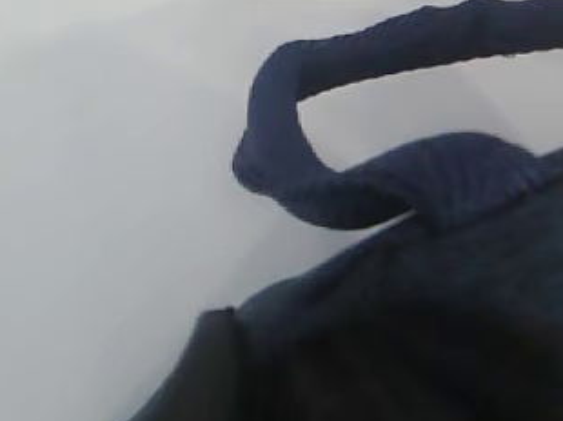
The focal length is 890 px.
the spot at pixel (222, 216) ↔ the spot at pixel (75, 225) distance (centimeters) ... 5
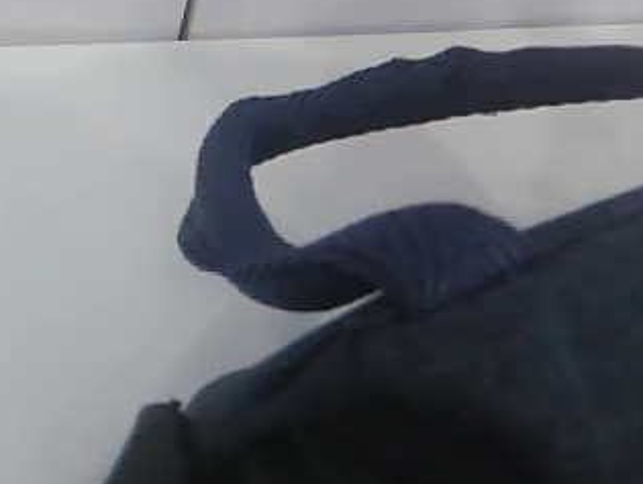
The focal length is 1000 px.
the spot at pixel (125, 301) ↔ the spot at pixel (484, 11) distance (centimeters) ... 23
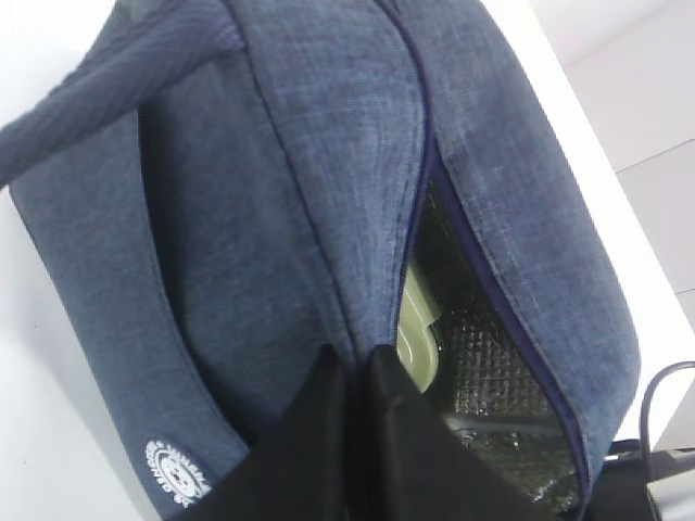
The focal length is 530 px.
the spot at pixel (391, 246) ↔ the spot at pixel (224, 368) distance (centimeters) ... 6
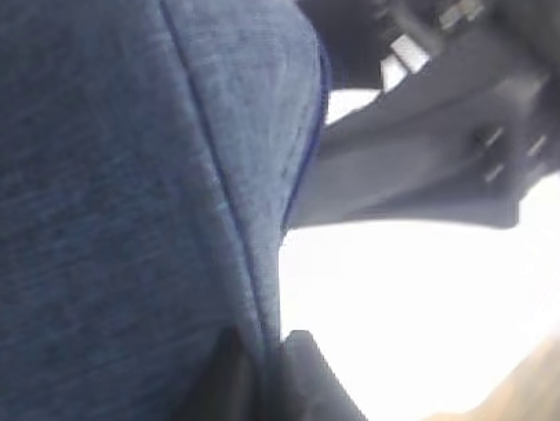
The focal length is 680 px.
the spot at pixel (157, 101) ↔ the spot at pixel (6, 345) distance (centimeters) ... 5
